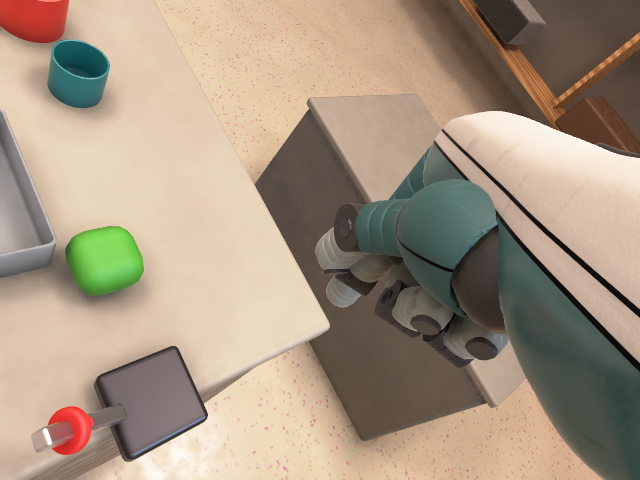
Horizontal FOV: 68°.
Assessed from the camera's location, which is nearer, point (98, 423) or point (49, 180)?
point (98, 423)

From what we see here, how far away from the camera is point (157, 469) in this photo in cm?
130.3

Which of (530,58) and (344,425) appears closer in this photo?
(344,425)

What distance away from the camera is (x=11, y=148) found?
589 millimetres

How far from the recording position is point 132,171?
2.330ft

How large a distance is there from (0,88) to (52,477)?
0.637 m

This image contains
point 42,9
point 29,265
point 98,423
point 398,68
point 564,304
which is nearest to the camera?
point 564,304

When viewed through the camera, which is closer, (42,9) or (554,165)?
(554,165)

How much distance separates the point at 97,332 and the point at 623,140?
2.898 m

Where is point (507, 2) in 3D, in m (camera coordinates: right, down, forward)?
(1.134, -1.437, 2.878)

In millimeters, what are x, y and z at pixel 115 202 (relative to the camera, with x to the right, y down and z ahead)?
(-288, -53, 671)

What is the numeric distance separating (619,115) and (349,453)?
2.693 metres

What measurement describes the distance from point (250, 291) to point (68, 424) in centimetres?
32.1

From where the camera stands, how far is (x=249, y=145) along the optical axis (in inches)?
82.87

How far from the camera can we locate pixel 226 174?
0.802m

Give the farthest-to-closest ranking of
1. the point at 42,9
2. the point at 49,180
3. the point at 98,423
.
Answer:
the point at 42,9 → the point at 49,180 → the point at 98,423

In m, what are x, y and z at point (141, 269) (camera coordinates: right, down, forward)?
(-0.222, 0.037, 0.593)

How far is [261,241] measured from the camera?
0.771 metres

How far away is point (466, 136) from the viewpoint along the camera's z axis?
115mm

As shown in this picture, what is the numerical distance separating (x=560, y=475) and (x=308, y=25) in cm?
270.2

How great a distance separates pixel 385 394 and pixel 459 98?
2.597 meters

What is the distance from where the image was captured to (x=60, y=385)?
0.527 m

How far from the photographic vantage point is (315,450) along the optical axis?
1.566 meters
